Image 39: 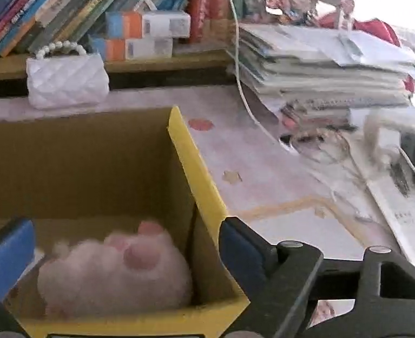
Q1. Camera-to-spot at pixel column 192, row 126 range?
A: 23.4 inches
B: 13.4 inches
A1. A

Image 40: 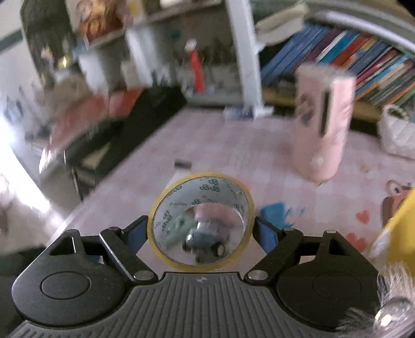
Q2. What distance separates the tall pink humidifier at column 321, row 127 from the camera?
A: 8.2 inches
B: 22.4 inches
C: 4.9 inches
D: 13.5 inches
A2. A

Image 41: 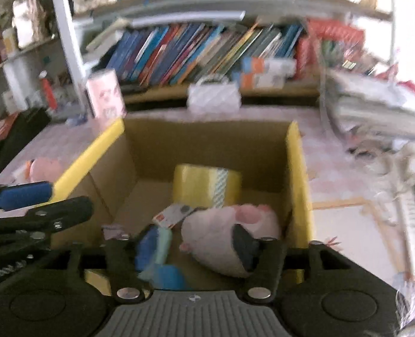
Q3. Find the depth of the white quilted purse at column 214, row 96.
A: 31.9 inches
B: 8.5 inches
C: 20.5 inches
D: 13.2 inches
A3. C

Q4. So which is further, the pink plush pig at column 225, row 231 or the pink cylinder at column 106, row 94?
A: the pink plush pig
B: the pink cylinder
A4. B

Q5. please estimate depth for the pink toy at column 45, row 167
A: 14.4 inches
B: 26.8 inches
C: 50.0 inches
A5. A

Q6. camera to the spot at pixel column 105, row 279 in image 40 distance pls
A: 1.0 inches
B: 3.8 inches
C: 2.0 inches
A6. C

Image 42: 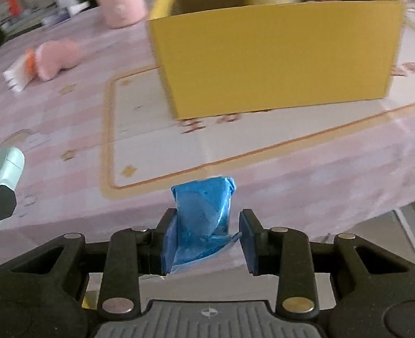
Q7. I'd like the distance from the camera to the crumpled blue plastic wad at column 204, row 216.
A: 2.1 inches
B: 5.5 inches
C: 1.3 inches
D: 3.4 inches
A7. B

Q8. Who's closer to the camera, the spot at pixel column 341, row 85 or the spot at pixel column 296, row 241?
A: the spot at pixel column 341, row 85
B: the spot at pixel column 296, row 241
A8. B

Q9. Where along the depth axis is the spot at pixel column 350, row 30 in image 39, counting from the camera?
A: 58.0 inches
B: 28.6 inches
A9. B

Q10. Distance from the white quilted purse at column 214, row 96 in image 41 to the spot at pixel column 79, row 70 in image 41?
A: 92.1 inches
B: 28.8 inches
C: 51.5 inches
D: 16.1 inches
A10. D

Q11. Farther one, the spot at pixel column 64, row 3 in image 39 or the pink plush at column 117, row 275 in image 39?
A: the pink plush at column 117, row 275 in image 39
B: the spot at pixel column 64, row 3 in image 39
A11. B

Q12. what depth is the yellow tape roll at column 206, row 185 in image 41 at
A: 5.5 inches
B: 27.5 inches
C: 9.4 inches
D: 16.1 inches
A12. C

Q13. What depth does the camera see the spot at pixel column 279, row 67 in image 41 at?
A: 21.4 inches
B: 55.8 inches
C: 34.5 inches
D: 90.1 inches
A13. A

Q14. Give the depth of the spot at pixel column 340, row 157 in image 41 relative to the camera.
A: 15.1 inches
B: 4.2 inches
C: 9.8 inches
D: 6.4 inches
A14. A

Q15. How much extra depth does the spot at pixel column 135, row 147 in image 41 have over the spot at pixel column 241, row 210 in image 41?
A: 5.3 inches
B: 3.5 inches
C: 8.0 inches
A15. A

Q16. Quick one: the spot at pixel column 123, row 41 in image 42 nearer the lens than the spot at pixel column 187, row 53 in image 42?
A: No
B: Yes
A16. A

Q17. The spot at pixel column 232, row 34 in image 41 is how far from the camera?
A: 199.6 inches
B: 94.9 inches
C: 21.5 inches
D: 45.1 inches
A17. C

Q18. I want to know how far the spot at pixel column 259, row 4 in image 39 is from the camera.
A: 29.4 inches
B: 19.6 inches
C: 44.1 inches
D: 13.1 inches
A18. A

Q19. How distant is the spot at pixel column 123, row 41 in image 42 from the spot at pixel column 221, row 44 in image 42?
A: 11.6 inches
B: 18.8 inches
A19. A

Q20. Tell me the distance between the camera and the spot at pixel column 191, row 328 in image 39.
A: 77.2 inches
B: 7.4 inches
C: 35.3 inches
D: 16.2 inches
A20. B

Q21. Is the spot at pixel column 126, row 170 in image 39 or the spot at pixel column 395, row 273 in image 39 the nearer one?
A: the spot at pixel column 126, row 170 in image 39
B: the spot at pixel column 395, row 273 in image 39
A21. B

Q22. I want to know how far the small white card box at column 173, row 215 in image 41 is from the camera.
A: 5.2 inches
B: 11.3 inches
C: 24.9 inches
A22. B

